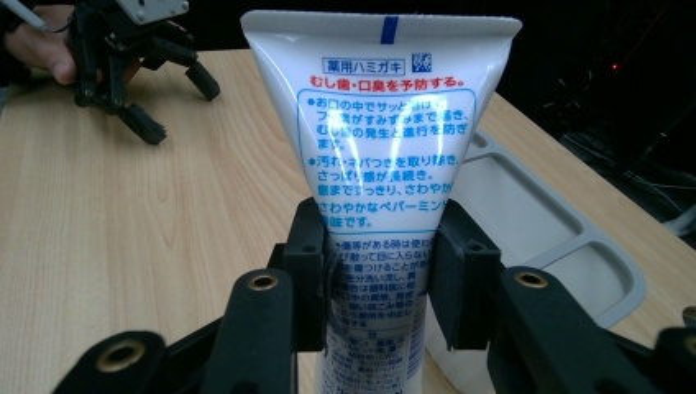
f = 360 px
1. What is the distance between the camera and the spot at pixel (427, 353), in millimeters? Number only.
250
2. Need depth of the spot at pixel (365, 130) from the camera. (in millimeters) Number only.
79
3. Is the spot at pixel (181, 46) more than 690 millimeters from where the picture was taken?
no
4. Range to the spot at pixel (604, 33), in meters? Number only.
1.458
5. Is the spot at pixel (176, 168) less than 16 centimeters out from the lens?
no
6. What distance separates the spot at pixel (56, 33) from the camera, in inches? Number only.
12.2
